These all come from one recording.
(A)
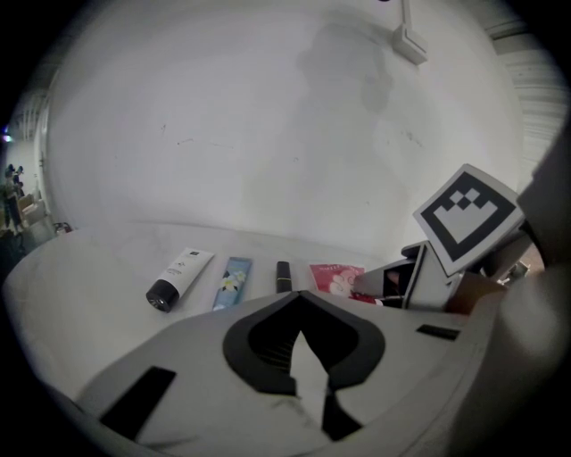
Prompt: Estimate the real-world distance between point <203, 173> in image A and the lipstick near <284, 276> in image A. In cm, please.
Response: approx. 25.5 cm

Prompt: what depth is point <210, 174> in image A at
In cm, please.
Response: approx. 24.0 cm

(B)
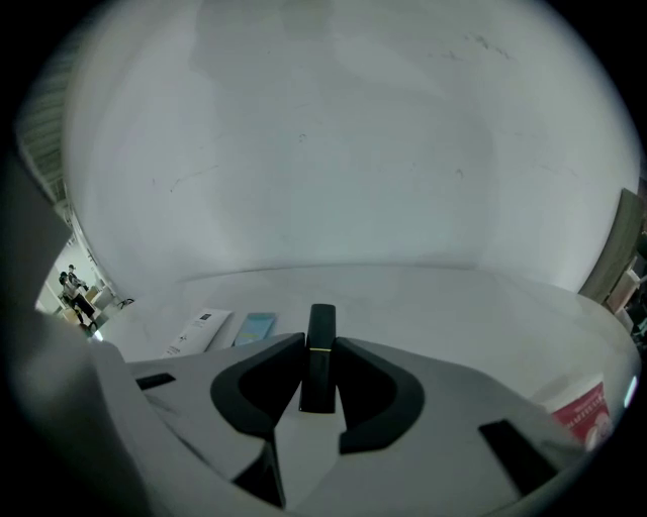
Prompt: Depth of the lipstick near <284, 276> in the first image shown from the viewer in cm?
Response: approx. 18.0 cm

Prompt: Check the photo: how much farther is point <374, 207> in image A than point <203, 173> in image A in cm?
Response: approx. 4.9 cm

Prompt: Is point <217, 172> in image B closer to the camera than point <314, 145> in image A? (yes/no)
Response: yes

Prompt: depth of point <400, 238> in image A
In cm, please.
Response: approx. 32.5 cm

